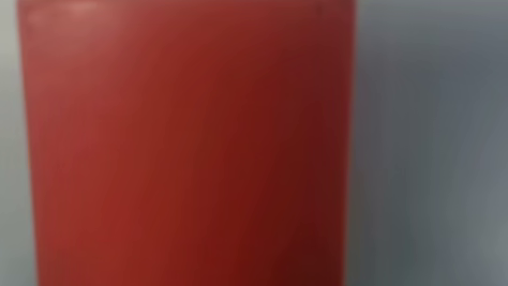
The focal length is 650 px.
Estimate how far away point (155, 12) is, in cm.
8.1
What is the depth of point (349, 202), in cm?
13.0
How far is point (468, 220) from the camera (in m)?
0.130
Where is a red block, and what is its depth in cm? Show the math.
Position in the image: (188, 115)
Opposite edges: (30, 149), (347, 148)
Size in pixels = sqrt((347 - 30)**2 + (149 - 148)**2) = 317 px
Real size ~ 4.2 cm
Distance = focal length * real size / size in pixels = 650 * 4.2 / 317 = 8.6 cm
